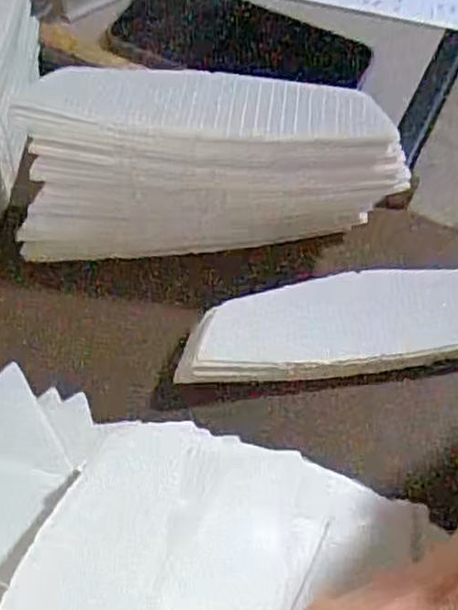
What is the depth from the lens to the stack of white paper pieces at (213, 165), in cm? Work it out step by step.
Edges: (29, 173), (411, 173)
True size across the view ≈ 20.2 cm
Size in the image = 411 - 29 = 382 px
Focal length ≈ 710 px
Distance = focal length * true size / size in the image = 710 * 20.2 / 382 = 37.5 cm
